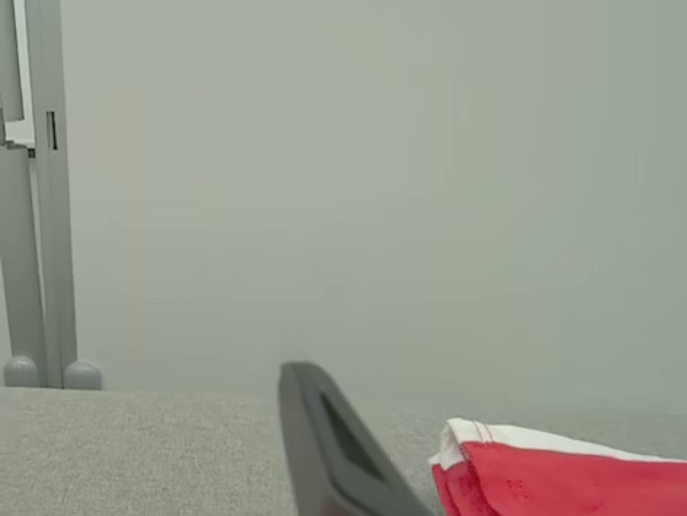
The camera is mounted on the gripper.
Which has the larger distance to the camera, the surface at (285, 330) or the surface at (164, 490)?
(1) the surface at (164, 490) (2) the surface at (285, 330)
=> (2) the surface at (285, 330)
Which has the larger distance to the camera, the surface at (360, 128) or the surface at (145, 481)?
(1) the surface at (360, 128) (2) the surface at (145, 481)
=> (1) the surface at (360, 128)
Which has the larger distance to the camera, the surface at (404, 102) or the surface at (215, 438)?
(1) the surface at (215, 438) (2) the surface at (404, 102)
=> (2) the surface at (404, 102)
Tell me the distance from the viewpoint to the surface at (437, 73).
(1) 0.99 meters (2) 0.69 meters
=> (2) 0.69 meters
